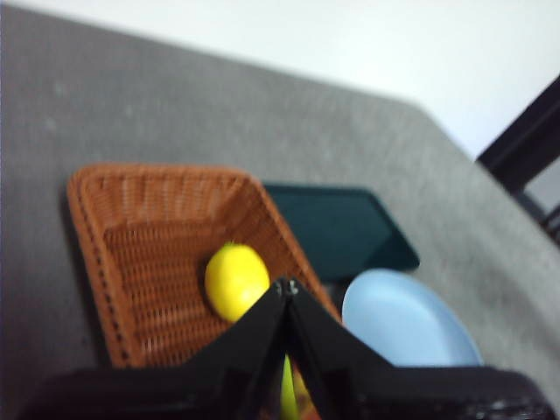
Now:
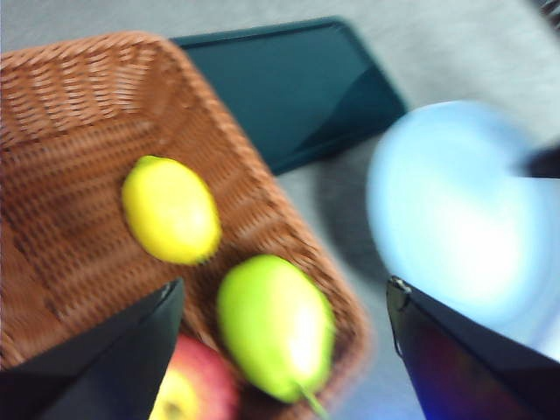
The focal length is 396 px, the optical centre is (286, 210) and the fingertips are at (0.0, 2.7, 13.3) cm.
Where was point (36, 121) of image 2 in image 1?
[154, 212]
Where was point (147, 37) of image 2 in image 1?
[241, 174]
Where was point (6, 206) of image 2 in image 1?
[123, 261]
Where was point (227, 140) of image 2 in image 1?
[285, 245]
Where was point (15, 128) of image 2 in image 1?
[140, 213]
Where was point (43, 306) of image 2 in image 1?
[132, 335]
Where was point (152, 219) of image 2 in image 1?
[230, 282]
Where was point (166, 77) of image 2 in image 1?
[247, 200]
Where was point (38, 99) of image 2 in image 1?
[161, 199]
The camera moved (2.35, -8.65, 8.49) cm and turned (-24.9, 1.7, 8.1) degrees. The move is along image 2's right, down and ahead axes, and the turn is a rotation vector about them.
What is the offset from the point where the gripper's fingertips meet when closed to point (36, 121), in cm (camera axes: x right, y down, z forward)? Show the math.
Same point in image 1: (154, 212)
Lens distortion: small
With the camera's turn undone = (154, 212) rotated by (24.9, -1.7, -8.1) degrees = (117, 51)
Parallax in x = 117 − 36 = 81 px
Pixels from centre = 117 − 286 = -169 px
Depth = (focal length × move right − pixels from centre × move ahead) / parallax = (396 × 2.35 − (-169) × 8.49) / 81 = (930.6 − (-1434.81)) / 81 = 2365.41 / 81 = 29.2 cm
Right of the camera ≈ -18.3 cm
Down from the camera ≈ -6.5 cm
From the fingertips = (right, down, depth) − fingertips = (-18.3, -6.5, 29.2) − (0.0, 2.7, 13.3) = (-18.3, -9.2, 15.9) cm
Between the fingers? no
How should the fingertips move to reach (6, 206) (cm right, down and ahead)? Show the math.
Same point in image 1: (123, 261)
Lens distortion: small
With the camera's turn undone = (123, 261) rotated by (24.9, -1.7, -8.1) degrees = (101, 110)
Parallax in y = 110 − 206 = -96 px
Pixels from centre = 110 − 210 = -100 px
Depth = (focal length × move down − pixels from centre × move ahead) / parallax = (396 × (-8.65) − (-100) × 8.49) / (-96) = (-3425.4 − (-849)) / (-96) = -2576.4 / (-96) = 26.8 cm
Right of the camera = (x − centre x) × depth / focal length = (6 − 286) × 26.8 / 396 = -18.9 cm
Down from the camera = (y − centre y) × depth / focal length = (206 − 210) × 26.8 / 396 = -0.3 cm
From the fingertips = (right, down, depth) − fingertips = (-18.9, -0.3, 26.8) − (0.0, 2.7, 13.3) = (-18.9, -3.0, 13.5) cm
Between the fingers? no
